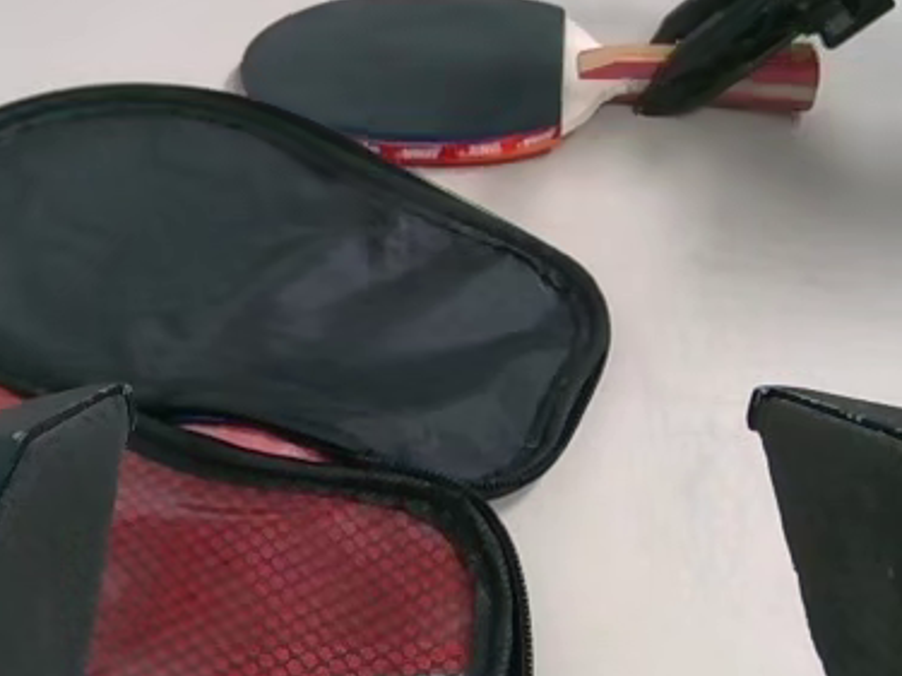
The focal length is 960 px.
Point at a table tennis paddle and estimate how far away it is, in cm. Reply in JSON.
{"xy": [434, 78], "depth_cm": 43.6}
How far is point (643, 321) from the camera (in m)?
0.313
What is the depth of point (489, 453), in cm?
26.1
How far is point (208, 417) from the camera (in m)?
0.270
